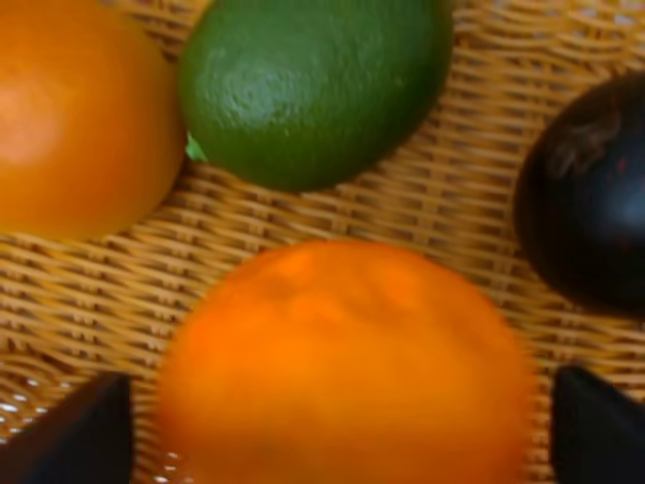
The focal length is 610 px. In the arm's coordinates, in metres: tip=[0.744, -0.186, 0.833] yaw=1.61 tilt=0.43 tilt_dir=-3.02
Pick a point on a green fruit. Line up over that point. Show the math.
Green fruit: pixel (317, 87)
Going straight down, the gripper lands at: (332, 338)
Offset right in the picture ≈ -0.004 m
Offset up in the picture ≈ 0.069 m
Picture right, in the arm's axes = (cos(yaw), sin(yaw)) = (cos(1.61), sin(1.61)) = (-0.039, 0.999)
Picture up, in the arm's axes = (-sin(yaw), cos(yaw)) = (-0.999, -0.039)
Move = offset right · picture right + offset up · picture up = -0.004 · (-0.039, 0.999) + 0.069 · (-0.999, -0.039) = (-0.069, -0.007) m
Goal = tip + move = (0.744, -0.186) + (-0.069, -0.007) = (0.675, -0.193) m
Distance to move = √((-0.069)² + (-0.007)²) = 0.069 m
Lined up before moving (within 0.02 m)? 0.069 ≥ 0.02, so no
